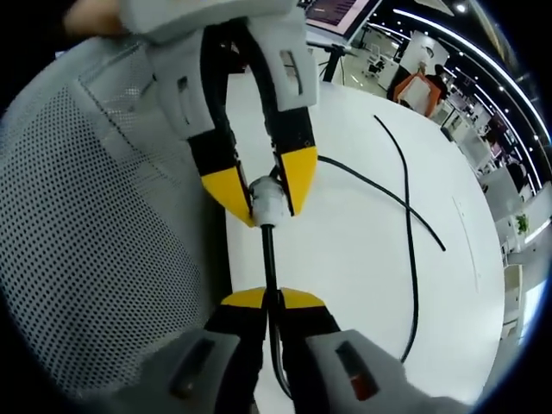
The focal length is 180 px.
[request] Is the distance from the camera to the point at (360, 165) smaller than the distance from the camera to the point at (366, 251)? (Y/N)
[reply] N
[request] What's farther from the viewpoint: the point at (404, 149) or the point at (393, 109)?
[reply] The point at (393, 109)
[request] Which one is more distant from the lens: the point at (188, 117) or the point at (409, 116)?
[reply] The point at (409, 116)
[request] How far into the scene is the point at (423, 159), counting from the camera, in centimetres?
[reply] 37 cm
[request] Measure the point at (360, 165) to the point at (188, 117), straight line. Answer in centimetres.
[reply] 29 cm
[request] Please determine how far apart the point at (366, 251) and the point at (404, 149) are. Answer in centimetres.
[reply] 32 cm
